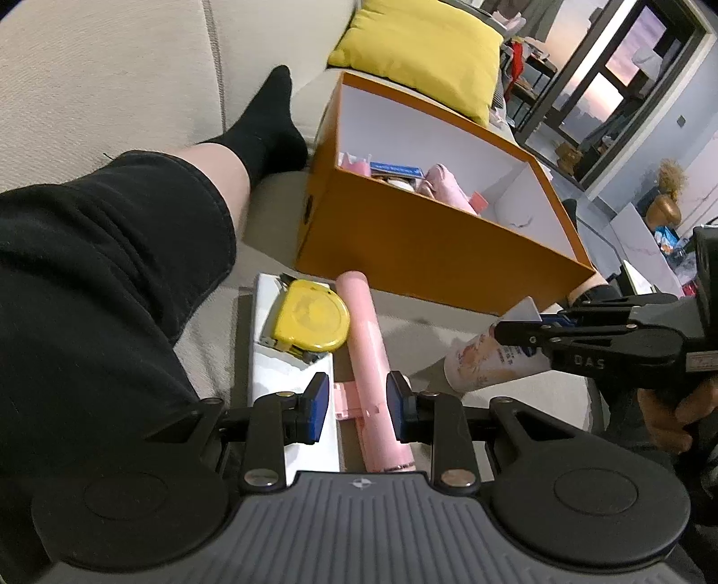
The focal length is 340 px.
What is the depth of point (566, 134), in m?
2.775
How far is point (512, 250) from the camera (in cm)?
25.6
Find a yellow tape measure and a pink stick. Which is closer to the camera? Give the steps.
Yellow tape measure: pixel (309, 321), depth ≈ 20.5 cm
Pink stick: pixel (372, 359), depth ≈ 22.7 cm
Comparison: 20.5 < 22.7
Closer to the camera: yellow tape measure
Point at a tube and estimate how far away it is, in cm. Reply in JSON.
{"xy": [489, 355], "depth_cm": 23.4}
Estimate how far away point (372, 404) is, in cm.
21.5
